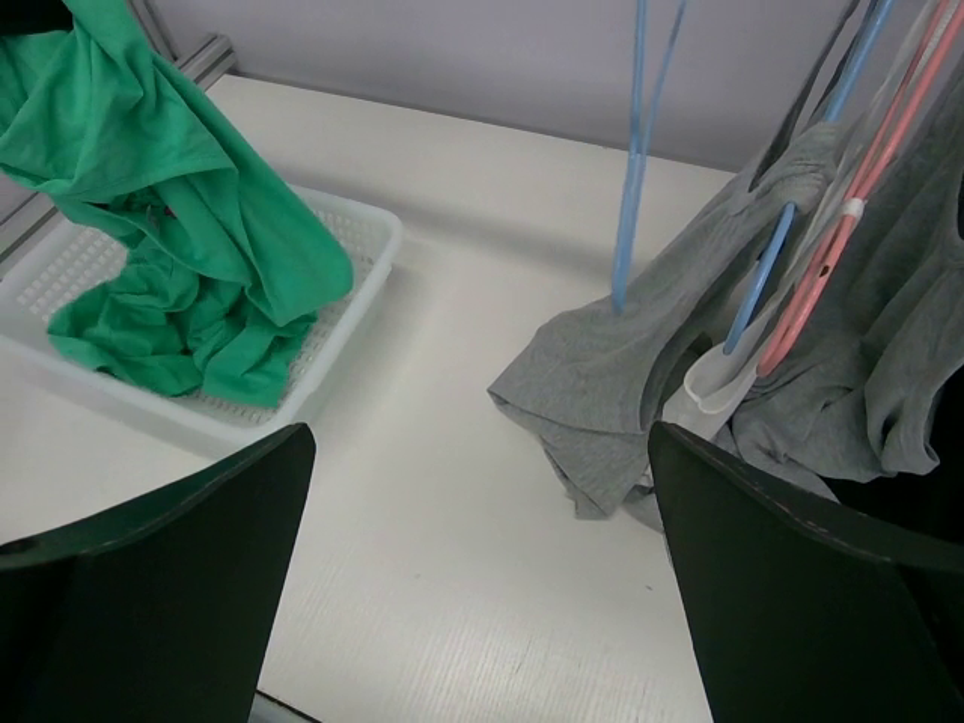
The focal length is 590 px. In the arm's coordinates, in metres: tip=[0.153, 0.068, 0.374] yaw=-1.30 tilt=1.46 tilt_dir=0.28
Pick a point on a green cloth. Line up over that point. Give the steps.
Green cloth: at (189, 217)
Where the gripper would land: (510, 650)
Error right in the picture ≈ -0.228 m
Error up in the picture ≈ 0.264 m
Picture right, in the arm's axes = (cos(yaw), sin(yaw)) = (cos(-1.30), sin(-1.30)) = (0.267, -0.964)
Picture up, in the arm's axes = (-sin(yaw), cos(yaw)) = (0.964, 0.267)
Move = error right × picture right + error up × picture up = -0.228 × (0.267, -0.964) + 0.264 × (0.964, 0.267) = (0.194, 0.290) m
New position = tip + move = (0.153, 0.068) + (0.194, 0.290) = (0.347, 0.358) m
Distance to move = √(0.194² + 0.290²) = 0.349 m
Lined up before the move (within 0.02 m)? 0.349 ≥ 0.02, so no
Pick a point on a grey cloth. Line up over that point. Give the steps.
Grey cloth: at (583, 387)
Where the gripper would land: (510, 650)
Error right in the picture ≈ 0.068 m
Error up in the picture ≈ 0.193 m
Picture right, in the arm's axes = (cos(yaw), sin(yaw)) = (cos(-1.30), sin(-1.30)) = (0.267, -0.964)
Picture up, in the arm's axes = (-sin(yaw), cos(yaw)) = (0.964, 0.267)
Move = error right × picture right + error up × picture up = 0.068 × (0.267, -0.964) + 0.193 × (0.964, 0.267) = (0.204, -0.014) m
New position = tip + move = (0.153, 0.068) + (0.204, -0.014) = (0.357, 0.054) m
Distance to move = √(0.204² + (-0.014)²) = 0.204 m
Lined up before the move (within 0.02 m)? 0.204 ≥ 0.02, so no
